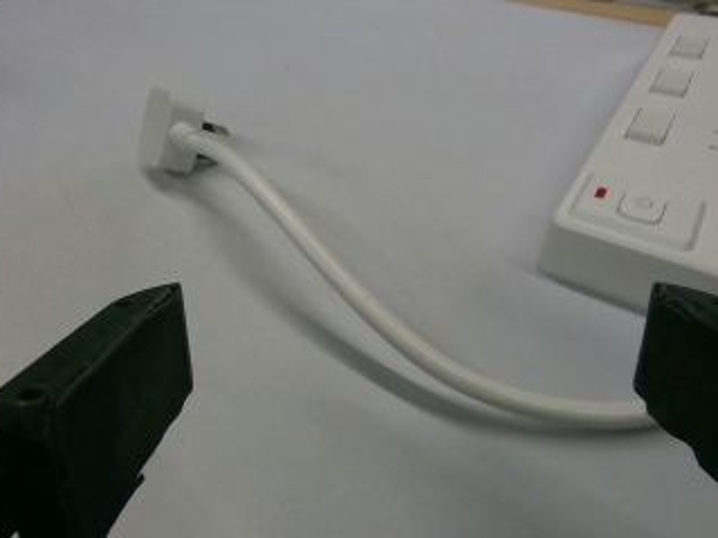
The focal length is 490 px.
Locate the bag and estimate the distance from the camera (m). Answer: can't see any bag
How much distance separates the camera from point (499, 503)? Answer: about 0.124 m
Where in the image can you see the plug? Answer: (169, 128)
